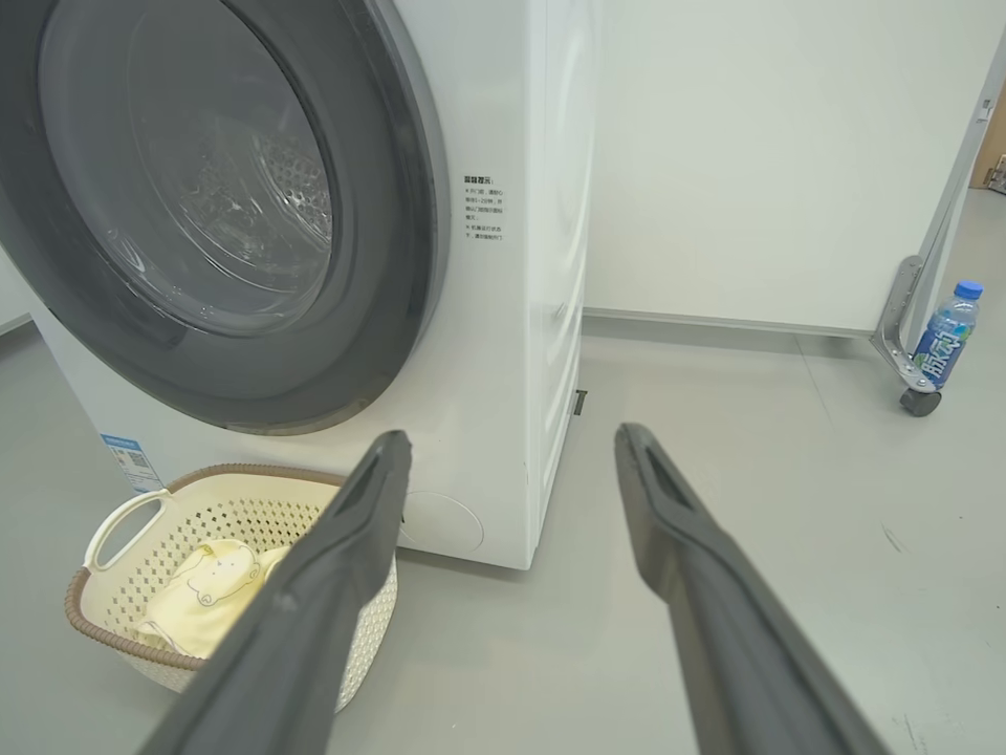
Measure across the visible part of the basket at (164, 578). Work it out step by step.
Real size ≈ 22.1 cm
Opposite edges: (110, 648), (254, 465)
Size in the image = √((254 - 110)² + (648 - 465)²) = 233 px
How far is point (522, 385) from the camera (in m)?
0.455
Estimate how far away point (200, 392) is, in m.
0.517
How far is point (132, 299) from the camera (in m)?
0.505
